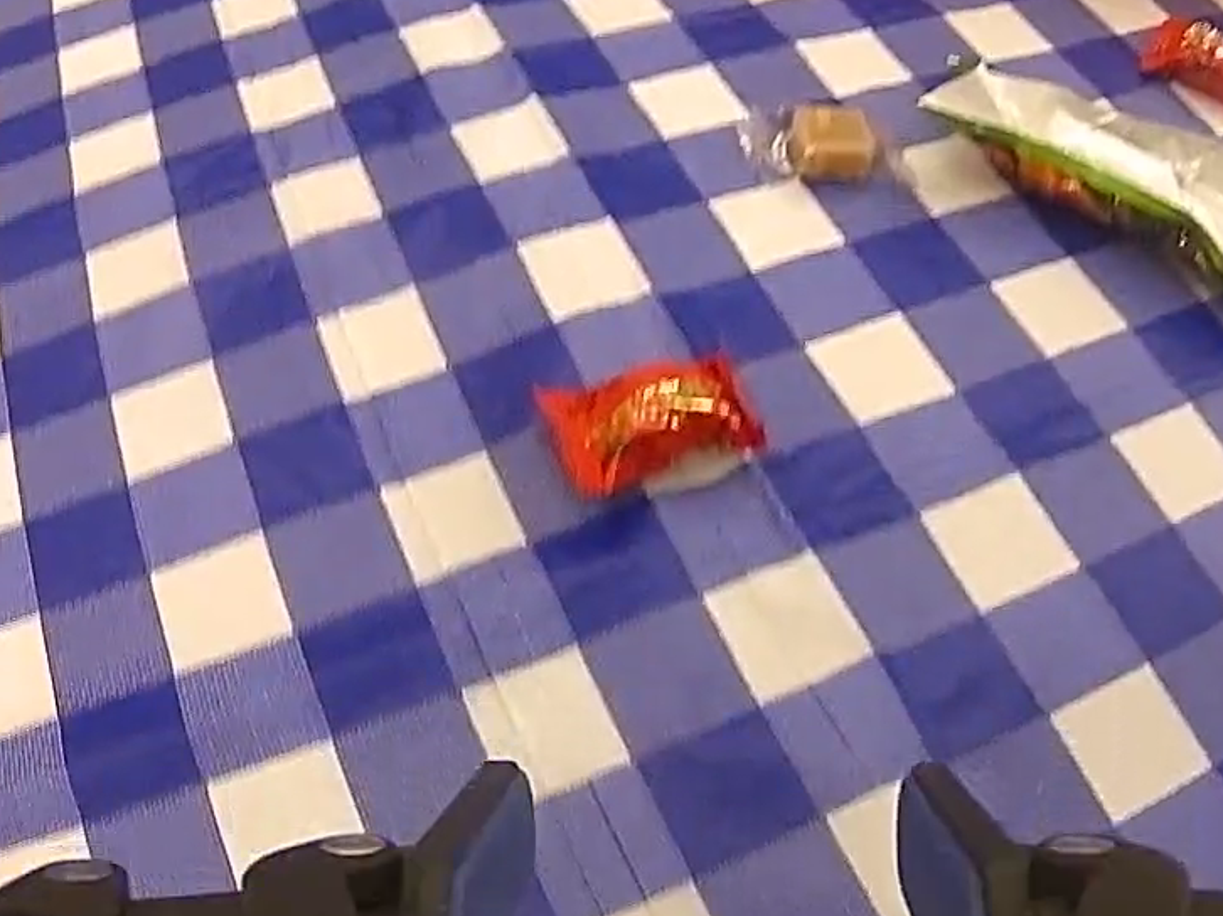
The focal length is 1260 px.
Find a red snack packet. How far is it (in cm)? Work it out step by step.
Position in the image: (651, 418)
Endpoints: (556, 447), (739, 391)
Span in pixels = √((739 − 556)² + (447 − 391)²) = 191 px
Physical span ≈ 4.3 cm
Distance from the camera = focal length × physical span / span in pixels = 1260 × 4.3 / 191 = 28.4 cm
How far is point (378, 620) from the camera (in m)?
0.260
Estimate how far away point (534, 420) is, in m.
0.291
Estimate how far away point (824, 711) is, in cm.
25.4
